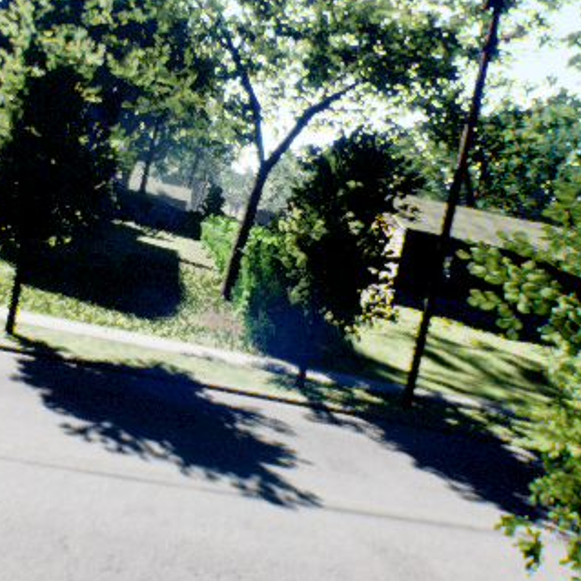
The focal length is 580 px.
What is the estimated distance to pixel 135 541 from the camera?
6.70 meters

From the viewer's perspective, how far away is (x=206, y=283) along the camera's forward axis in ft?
79.6

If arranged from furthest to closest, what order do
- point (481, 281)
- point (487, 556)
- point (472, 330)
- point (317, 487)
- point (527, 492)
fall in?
point (481, 281) > point (472, 330) > point (527, 492) > point (317, 487) > point (487, 556)

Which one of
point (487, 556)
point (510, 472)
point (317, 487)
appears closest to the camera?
point (487, 556)

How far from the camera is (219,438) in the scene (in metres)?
10.3

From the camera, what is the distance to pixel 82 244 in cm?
2606

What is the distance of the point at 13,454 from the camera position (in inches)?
307

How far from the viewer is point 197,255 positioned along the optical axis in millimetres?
35532

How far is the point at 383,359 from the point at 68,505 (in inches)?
575

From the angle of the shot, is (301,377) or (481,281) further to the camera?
(481,281)

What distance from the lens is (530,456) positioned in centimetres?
1409

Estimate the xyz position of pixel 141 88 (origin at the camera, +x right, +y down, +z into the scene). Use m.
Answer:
(-18.51, -24.89, 67.89)

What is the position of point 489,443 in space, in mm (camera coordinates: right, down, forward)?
(4320, 3367, 14264)

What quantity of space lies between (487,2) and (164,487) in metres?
12.8

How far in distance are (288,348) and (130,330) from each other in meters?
5.31

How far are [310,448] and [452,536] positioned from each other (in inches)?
110

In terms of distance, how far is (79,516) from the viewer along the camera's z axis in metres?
6.85

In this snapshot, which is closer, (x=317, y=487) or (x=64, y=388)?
(x=317, y=487)

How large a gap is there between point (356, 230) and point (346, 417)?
4157 millimetres

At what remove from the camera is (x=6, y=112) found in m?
10.9

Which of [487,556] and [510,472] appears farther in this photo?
[510,472]

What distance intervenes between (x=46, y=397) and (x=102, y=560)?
4554 millimetres

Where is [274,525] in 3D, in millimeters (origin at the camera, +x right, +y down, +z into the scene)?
(-280, 3029, 7943)
